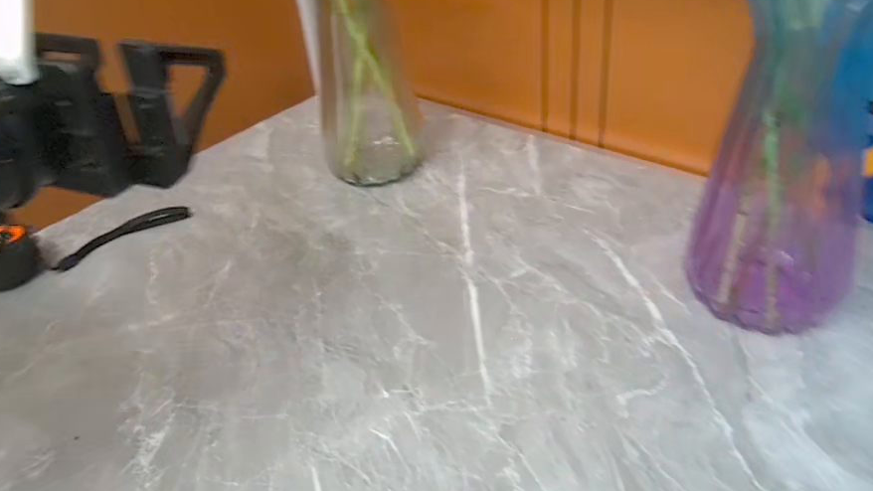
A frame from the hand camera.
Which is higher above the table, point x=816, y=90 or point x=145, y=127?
Point x=145, y=127
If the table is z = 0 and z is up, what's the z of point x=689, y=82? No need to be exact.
6 cm
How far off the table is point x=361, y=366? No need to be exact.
0 cm
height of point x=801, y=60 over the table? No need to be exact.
17 cm
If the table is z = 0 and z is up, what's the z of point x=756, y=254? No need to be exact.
6 cm
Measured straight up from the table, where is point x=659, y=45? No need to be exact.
9 cm
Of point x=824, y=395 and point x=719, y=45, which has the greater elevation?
Point x=719, y=45
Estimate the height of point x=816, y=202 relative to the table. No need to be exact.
9 cm
